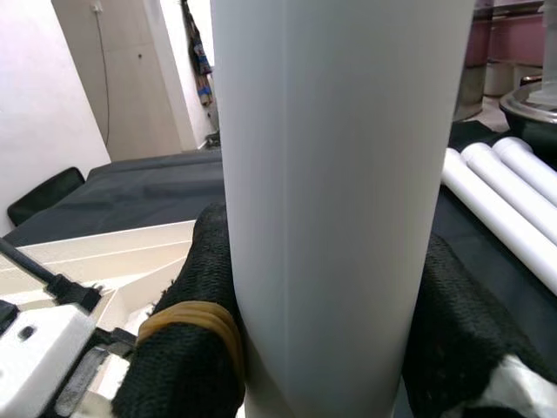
Q: In this picture, how far from the camera is the point at x=473, y=281? Reply in plain English.
A: The point at x=473, y=281 is at a depth of 64 mm.
Q: Please report the distance between the lens and the point at x=466, y=242. Reply in plain English.
A: The point at x=466, y=242 sits 400 mm from the camera.
Q: how far is the point at x=466, y=242 from the point at x=473, y=281 in real life
Reply in plain English.
A: The point at x=473, y=281 and the point at x=466, y=242 sit about 381 mm from each other.
Q: How much farther from the camera is the point at x=485, y=270 than the point at x=392, y=260? Reply in plain English.
A: Relative to the camera, the point at x=485, y=270 is deeper than the point at x=392, y=260 by 299 mm.
Q: Camera distance of the point at x=287, y=372? Reply in plain English.
A: The depth of the point at x=287, y=372 is 60 mm.
Q: Need depth of the point at x=407, y=347 from the camera. Reply in plain English.
A: The camera's distance to the point at x=407, y=347 comes out to 66 mm.
Q: i need the depth for the point at x=148, y=264
Reply in plain English.
A: In camera coordinates, the point at x=148, y=264 has a depth of 400 mm.
